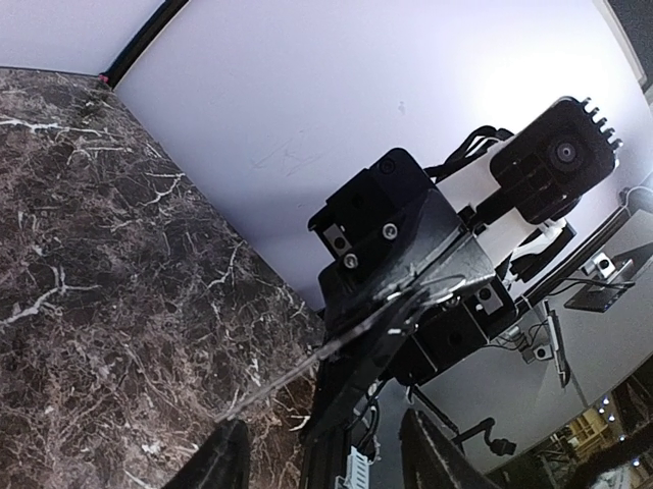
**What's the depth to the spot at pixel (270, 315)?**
0.553 m

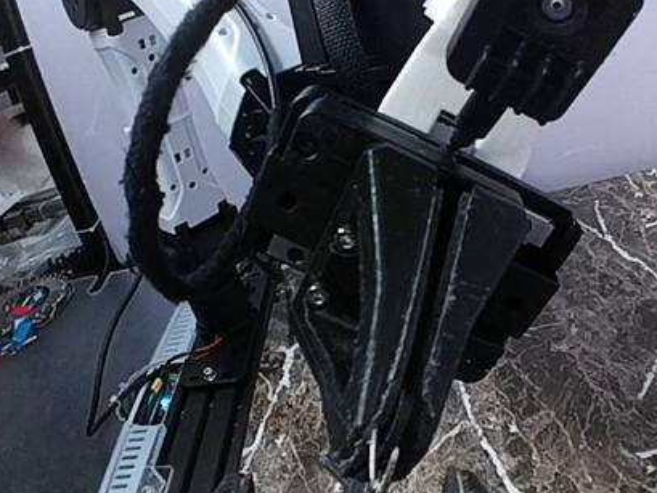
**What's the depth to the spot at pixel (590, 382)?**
0.395 m

